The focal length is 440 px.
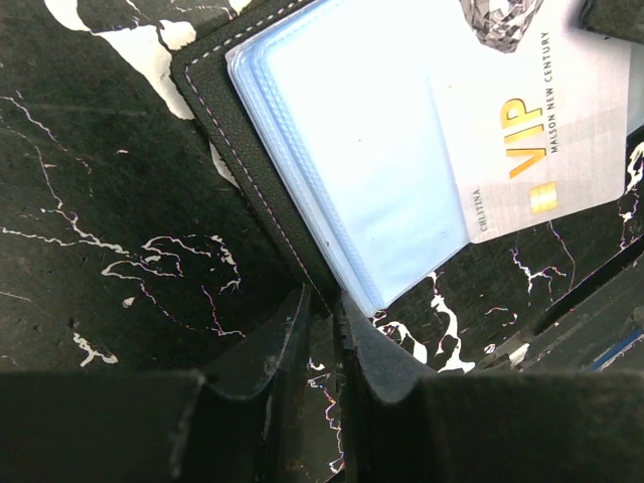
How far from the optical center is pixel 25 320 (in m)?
0.12

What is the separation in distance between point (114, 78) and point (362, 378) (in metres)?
0.09

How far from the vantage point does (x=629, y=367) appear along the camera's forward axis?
27.7cm

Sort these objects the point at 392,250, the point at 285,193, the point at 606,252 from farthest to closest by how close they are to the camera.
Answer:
1. the point at 606,252
2. the point at 392,250
3. the point at 285,193

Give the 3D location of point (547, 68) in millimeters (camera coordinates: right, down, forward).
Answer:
(71, -54, 136)

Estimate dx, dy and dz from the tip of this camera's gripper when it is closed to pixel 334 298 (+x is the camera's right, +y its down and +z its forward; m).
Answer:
(0.005, 0.001, 0.002)

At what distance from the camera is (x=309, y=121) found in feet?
0.37

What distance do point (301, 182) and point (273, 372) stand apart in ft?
0.19

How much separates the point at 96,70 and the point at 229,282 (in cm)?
6.8

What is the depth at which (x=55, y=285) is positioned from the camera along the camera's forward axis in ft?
0.38

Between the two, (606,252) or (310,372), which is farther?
(606,252)

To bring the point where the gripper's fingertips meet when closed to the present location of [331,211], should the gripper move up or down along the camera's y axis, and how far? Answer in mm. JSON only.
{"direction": "up", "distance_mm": 28}

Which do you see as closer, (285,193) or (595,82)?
(285,193)

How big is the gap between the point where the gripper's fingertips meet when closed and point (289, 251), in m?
0.02

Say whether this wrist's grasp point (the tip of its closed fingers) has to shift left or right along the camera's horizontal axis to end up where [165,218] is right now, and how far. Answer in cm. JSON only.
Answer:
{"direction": "left", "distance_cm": 4.2}

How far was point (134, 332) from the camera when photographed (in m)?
0.13

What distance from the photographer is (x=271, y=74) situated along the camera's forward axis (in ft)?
0.34

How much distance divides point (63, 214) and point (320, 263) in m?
0.07

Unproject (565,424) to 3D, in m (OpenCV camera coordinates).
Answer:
(0.018, 0.013, 0.031)

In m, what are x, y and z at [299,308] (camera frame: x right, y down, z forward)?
(-0.007, 0.019, 0.126)

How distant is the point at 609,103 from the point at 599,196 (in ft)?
0.12

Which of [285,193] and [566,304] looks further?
[566,304]

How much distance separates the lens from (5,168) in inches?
3.96

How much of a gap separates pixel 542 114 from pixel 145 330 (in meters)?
0.14

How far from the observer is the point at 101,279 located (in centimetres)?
12.1

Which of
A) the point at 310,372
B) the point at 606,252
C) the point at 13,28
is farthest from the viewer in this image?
the point at 606,252

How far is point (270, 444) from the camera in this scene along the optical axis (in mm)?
65
